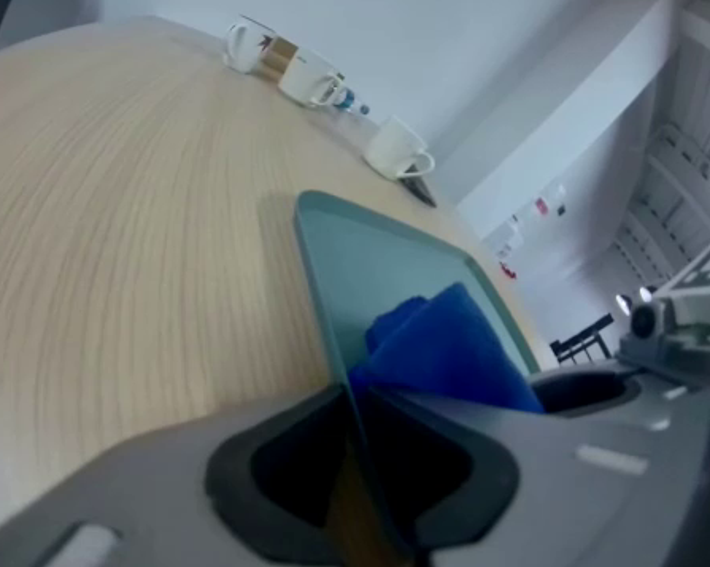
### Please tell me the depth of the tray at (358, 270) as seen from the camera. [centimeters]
18.8 centimeters

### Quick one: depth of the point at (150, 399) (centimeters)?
6.1 centimeters

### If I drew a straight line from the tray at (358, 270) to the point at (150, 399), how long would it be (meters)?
0.154 meters

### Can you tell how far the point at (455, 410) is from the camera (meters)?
0.076 meters

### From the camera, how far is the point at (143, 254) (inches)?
3.3 inches

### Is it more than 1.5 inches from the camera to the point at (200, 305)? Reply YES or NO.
YES

